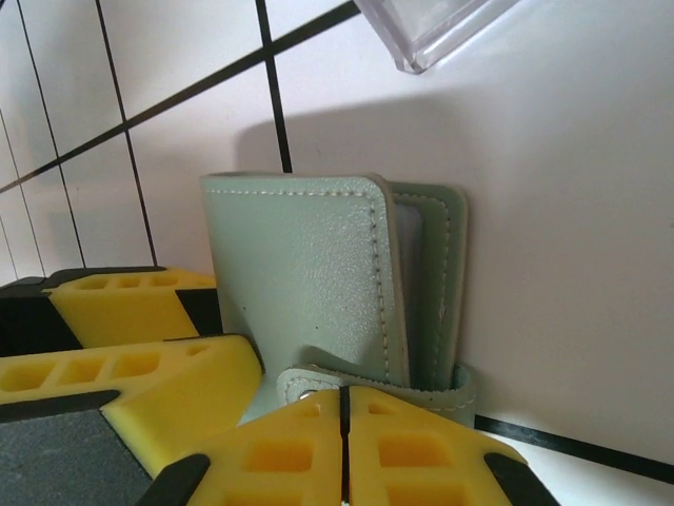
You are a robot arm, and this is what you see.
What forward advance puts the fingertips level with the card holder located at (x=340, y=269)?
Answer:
9 mm
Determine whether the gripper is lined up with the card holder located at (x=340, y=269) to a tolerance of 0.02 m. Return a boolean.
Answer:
false
